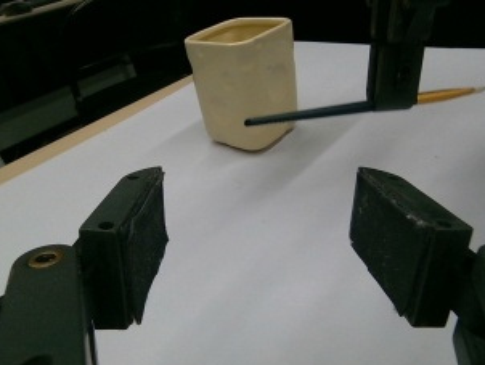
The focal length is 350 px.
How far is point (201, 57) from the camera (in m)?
0.315
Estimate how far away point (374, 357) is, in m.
0.177
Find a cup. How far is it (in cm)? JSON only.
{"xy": [241, 52], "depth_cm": 28.9}
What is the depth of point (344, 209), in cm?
26.8
